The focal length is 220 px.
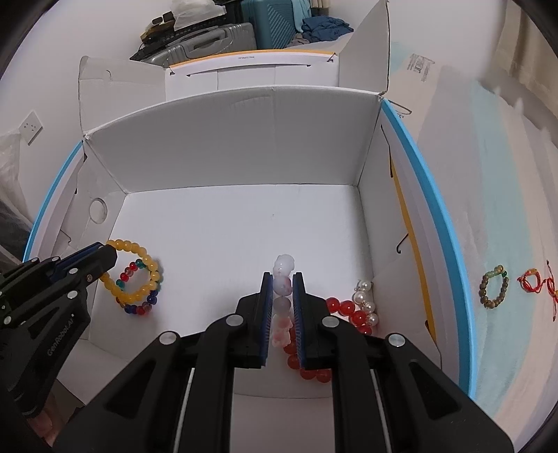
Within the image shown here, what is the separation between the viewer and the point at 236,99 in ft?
0.52

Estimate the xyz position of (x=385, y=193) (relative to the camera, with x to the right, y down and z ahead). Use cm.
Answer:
(8.3, -2.8, 16.4)

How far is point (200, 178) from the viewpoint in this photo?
0.24 m

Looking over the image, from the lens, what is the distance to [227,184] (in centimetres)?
25.3

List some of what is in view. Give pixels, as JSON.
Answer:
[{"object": "pale pink-white bead bracelet", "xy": [283, 296]}, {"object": "pearl string", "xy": [364, 296]}, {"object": "multicoloured glass-bead bracelet", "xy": [152, 299]}, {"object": "red bead bracelet", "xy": [352, 315]}]

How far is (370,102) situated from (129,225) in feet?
1.03

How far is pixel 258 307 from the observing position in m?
0.09

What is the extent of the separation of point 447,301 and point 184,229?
24.7cm

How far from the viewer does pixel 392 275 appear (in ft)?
0.48

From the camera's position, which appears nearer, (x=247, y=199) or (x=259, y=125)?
(x=259, y=125)

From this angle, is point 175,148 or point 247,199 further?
point 247,199

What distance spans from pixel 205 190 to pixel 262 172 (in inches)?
3.04

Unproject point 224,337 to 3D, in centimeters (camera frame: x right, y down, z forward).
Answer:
(-2.2, 4.0, 6.9)

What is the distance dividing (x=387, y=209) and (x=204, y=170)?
0.649 feet

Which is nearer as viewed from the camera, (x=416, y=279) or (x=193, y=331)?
(x=416, y=279)

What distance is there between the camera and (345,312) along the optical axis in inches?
6.74

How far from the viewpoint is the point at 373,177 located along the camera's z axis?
0.623 ft

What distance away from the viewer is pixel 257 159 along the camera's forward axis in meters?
0.22
